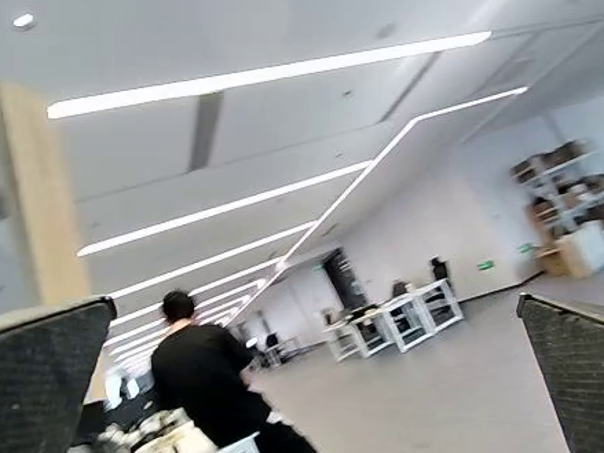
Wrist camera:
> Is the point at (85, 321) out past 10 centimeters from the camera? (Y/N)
N
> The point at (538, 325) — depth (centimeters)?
8.6
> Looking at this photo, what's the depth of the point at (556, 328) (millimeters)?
80
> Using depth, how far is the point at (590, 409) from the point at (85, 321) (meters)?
0.096
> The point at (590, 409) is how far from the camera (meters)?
0.069
